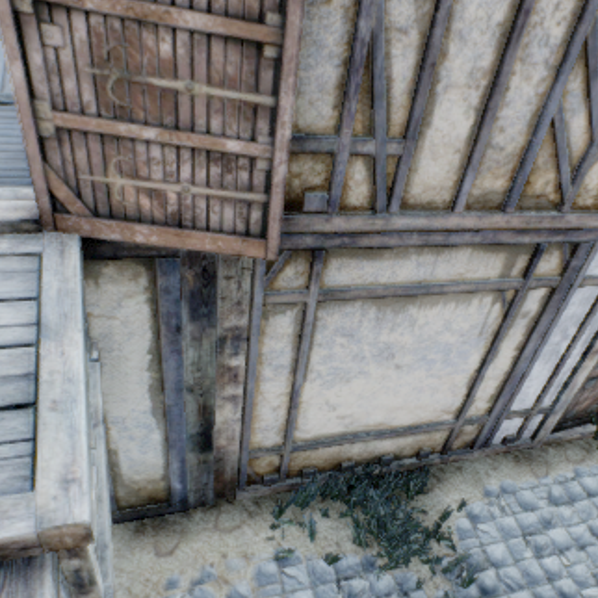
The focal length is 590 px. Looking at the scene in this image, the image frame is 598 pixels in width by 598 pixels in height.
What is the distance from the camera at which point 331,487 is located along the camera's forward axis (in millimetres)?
5624

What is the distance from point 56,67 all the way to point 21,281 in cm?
97

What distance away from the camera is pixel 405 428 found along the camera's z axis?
18.3 ft

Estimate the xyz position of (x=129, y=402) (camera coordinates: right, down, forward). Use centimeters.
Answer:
(-121, 77, 442)

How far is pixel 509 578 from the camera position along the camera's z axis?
517 centimetres

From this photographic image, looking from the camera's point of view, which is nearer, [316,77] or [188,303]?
[316,77]

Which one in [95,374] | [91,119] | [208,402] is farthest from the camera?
[208,402]

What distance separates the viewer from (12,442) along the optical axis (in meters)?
2.34

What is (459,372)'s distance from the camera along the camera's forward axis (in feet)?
17.2

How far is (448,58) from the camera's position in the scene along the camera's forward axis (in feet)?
11.1

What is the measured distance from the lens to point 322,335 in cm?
451

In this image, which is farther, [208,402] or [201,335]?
[208,402]

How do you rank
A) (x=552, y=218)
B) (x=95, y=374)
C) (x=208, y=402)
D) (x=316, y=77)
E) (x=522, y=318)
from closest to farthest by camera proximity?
(x=316, y=77) < (x=95, y=374) < (x=552, y=218) < (x=208, y=402) < (x=522, y=318)

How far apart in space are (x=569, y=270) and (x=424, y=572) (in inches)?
118

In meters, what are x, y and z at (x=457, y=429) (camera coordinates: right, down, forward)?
(1.63, 1.35, 5.82)

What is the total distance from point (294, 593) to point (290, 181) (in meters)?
3.48

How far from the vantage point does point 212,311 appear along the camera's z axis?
4.04 meters

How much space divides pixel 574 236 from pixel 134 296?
10.5 feet

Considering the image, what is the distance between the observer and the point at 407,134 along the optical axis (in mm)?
3579

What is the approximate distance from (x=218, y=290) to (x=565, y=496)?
4505 mm

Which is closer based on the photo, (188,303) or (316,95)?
(316,95)

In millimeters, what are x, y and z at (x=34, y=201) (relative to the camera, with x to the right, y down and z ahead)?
(-1398, -492, 3498)

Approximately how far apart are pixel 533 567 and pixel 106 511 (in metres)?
4.26
